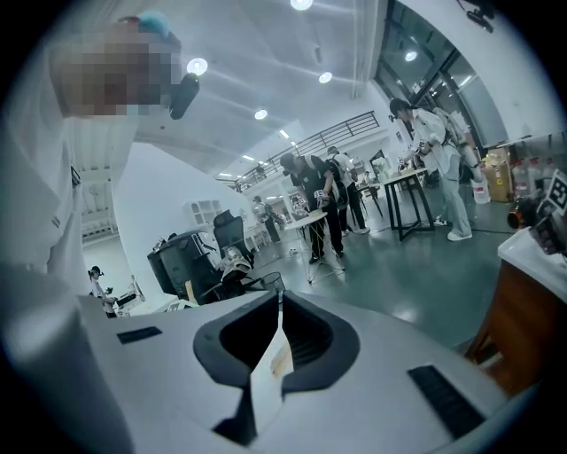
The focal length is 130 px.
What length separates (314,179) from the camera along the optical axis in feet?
5.266

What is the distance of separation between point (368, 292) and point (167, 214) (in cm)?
353.9

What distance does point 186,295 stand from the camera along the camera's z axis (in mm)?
1420

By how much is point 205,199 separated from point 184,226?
1123 mm

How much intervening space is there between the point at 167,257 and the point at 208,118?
18.154ft

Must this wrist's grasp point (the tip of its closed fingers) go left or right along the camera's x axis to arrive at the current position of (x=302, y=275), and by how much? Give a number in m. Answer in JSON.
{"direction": "right", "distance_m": 0.297}

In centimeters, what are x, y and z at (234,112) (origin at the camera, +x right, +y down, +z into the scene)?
(-185.3, -447.8, 425.9)

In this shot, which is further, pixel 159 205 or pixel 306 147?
pixel 306 147

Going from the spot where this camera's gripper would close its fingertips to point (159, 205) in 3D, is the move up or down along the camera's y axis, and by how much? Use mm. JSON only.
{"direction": "up", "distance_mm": 446}

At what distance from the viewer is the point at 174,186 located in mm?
2729

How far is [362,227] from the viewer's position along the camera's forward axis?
7.786 feet

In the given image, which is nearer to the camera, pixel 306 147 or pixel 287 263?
pixel 287 263

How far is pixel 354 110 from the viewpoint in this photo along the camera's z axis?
14.429 ft

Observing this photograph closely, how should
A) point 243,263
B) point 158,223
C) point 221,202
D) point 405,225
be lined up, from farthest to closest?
1. point 221,202
2. point 158,223
3. point 405,225
4. point 243,263

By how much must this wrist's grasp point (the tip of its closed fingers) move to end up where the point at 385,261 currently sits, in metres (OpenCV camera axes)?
(1.118, 0.339, 1.066)

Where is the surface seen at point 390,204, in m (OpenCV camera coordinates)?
(1.589, -0.286, 1.609)

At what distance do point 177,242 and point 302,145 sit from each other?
6.396 m

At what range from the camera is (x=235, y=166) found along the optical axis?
7.137 meters

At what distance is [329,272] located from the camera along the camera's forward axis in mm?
1489

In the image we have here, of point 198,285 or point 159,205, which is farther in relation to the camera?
point 159,205

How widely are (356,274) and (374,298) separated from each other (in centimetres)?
40.5

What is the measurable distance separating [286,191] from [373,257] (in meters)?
5.328

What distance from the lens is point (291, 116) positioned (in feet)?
17.290

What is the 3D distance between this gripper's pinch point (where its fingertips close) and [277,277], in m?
1.350

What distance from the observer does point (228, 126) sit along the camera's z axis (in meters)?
4.882

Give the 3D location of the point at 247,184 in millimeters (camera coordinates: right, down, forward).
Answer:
(-1775, -2103, 6893)

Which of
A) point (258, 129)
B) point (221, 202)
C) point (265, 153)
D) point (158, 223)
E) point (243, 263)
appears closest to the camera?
point (243, 263)
